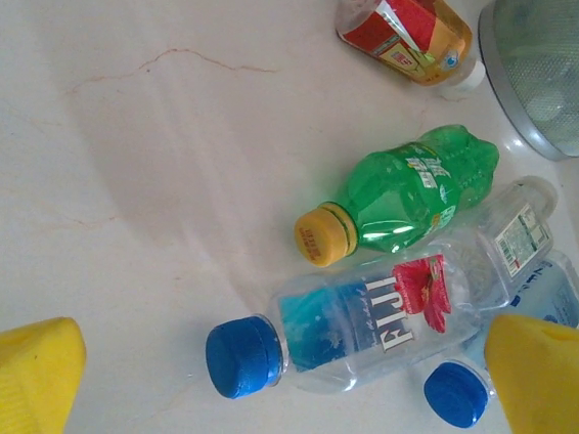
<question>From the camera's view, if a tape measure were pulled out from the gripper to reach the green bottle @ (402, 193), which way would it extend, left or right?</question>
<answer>right</answer>
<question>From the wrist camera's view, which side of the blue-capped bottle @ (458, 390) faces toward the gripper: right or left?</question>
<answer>left</answer>
